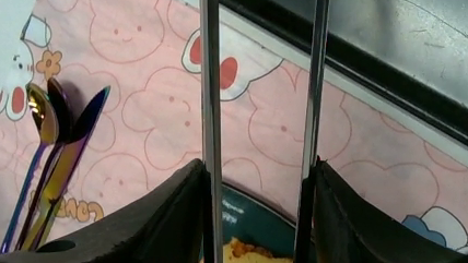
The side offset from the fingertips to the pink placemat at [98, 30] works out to 13.0 centimeters to the left.
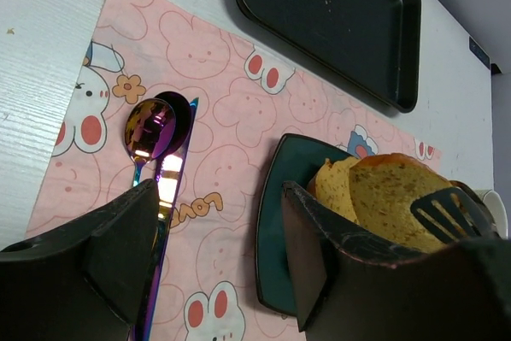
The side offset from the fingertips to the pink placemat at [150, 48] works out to 6.7 centimeters to the left.
